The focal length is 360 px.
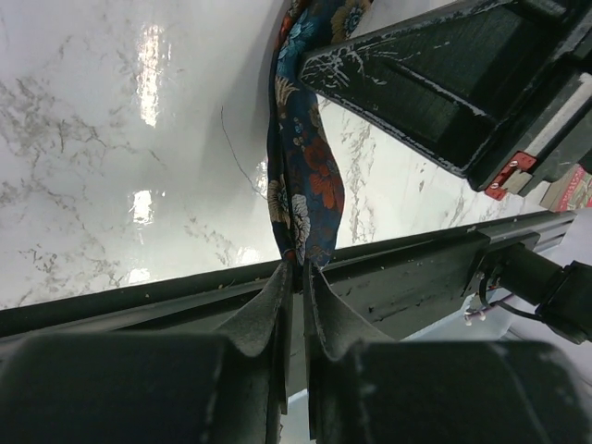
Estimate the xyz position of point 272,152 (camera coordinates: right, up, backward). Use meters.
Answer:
(-0.012, 0.030, -0.154)

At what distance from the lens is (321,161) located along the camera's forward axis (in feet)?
0.500

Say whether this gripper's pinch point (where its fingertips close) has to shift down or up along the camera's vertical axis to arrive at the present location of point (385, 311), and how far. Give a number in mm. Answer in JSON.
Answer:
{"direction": "down", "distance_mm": 66}

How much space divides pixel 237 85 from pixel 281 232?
0.065 metres

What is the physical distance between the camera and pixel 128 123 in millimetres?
134

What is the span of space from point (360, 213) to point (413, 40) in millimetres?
133

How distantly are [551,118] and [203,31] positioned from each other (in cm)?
12.7

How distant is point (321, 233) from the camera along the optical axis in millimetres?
151

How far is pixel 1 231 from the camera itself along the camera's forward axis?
0.414 feet

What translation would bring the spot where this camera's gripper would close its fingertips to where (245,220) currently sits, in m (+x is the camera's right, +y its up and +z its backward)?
(-0.028, 0.020, -0.043)

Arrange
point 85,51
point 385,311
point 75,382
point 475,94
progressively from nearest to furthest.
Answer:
point 75,382 → point 85,51 → point 475,94 → point 385,311

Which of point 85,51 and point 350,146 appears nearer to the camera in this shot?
point 85,51

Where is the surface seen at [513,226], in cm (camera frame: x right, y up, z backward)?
(28.6, -0.4, -48.5)

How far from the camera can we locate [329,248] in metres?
0.154

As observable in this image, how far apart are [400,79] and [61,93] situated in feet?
0.397

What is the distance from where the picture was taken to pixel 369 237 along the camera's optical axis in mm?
275

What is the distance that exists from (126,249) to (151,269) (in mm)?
18

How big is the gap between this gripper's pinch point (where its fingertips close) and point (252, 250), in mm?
63

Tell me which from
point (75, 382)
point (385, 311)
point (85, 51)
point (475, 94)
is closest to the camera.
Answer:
point (75, 382)

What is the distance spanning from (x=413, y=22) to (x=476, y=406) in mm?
138

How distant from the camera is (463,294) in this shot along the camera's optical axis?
0.466m

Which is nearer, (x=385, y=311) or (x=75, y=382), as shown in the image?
(x=75, y=382)

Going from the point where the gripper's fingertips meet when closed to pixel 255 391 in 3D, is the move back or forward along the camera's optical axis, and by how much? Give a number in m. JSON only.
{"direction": "back", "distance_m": 0.091}

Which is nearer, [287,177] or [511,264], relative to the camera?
[287,177]

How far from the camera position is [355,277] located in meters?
0.288

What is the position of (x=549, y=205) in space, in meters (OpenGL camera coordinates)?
(0.346, 0.024, -0.499)

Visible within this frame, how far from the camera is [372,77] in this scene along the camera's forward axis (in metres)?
0.144
